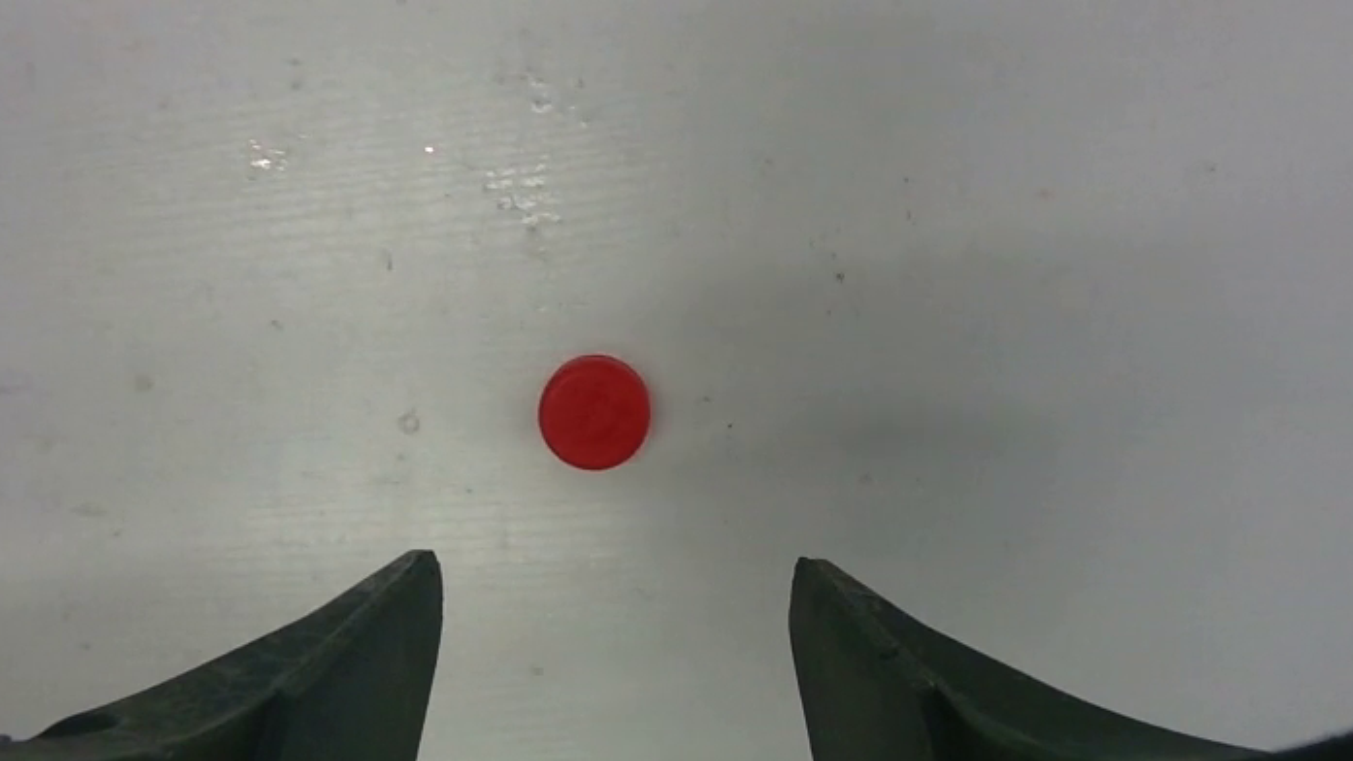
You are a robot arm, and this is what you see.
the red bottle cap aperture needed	3.1 cm.
